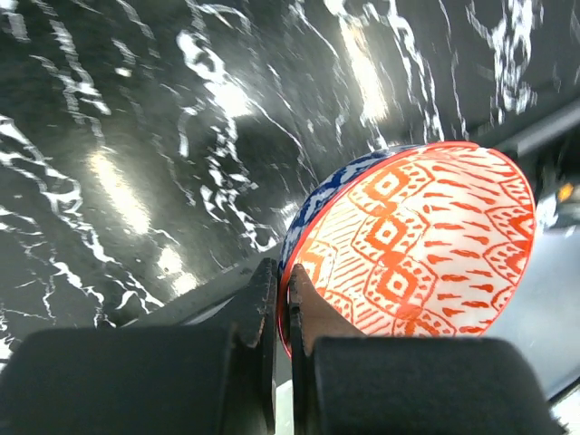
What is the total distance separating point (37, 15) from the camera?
0.828 feet

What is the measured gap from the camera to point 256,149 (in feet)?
1.070

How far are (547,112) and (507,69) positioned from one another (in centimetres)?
8.5

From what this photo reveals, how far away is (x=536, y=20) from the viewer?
37.0 cm

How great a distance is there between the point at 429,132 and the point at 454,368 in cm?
38.0

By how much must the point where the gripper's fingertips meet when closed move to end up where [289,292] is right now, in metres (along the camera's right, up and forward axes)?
(0.001, -0.003, -0.041)

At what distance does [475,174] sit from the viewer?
149 mm

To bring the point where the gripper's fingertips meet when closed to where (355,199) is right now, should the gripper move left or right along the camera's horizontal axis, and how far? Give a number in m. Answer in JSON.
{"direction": "right", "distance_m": 0.030}

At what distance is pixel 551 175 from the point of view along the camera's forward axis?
1.405 ft

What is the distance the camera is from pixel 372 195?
0.517 feet

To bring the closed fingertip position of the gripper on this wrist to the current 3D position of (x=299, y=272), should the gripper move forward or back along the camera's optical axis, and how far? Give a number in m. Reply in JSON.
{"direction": "back", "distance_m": 0.026}

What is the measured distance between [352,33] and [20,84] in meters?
0.274

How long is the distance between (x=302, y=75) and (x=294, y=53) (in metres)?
0.019

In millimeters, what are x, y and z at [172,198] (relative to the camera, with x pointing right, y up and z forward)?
(-107, 21, 317)

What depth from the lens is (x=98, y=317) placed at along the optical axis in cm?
33.0

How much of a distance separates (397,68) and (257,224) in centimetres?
20.4

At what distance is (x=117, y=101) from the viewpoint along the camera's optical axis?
282 mm

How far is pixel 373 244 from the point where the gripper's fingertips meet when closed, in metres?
0.048

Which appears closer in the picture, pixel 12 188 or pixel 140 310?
pixel 12 188

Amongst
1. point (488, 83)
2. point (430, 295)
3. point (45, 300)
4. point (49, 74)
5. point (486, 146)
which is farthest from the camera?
point (486, 146)

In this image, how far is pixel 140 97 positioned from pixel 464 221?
25.8 cm

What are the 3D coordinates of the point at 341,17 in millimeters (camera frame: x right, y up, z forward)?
(44, 181, 312)

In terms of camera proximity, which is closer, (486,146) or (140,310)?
(140,310)

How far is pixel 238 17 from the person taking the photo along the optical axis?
28.9 centimetres

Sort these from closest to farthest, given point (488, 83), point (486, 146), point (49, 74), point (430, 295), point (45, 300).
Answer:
1. point (430, 295)
2. point (49, 74)
3. point (45, 300)
4. point (488, 83)
5. point (486, 146)

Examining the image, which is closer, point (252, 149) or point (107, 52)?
point (107, 52)

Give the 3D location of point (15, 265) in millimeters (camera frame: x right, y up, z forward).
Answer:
(-234, -38, 296)
